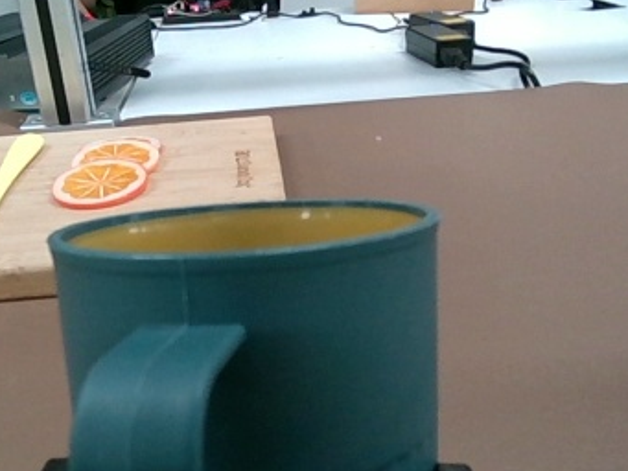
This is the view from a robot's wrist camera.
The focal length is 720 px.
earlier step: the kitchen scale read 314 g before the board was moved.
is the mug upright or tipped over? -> it's upright.
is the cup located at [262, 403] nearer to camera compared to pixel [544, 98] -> Yes.
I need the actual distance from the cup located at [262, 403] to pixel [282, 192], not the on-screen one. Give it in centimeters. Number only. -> 31.1
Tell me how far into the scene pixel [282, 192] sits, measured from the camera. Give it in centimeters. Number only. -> 41.6
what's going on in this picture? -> a teal mug with a yellow inside is close to the camera, with a wooden board holding orange slices behind it on a brown surface.
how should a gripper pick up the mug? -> grip the handle or side wall, keeping it level
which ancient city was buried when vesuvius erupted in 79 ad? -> pompeii
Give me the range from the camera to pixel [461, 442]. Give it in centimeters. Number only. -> 24.1
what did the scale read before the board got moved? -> 314 g
